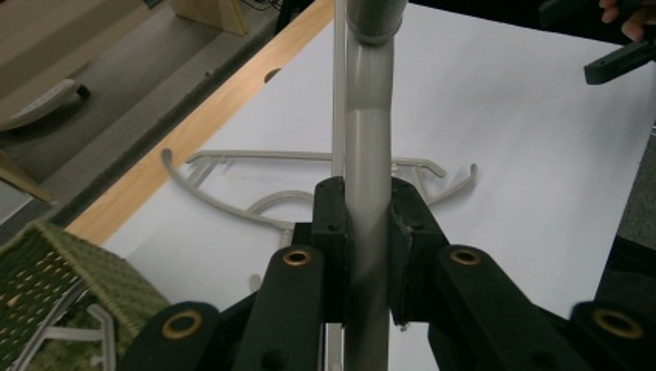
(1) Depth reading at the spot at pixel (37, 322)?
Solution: about 359 millimetres
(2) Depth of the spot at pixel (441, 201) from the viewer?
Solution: about 379 millimetres
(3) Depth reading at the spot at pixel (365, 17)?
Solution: about 82 millimetres
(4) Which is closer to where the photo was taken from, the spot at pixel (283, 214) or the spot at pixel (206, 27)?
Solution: the spot at pixel (283, 214)
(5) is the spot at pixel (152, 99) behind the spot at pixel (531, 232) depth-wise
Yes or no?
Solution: yes
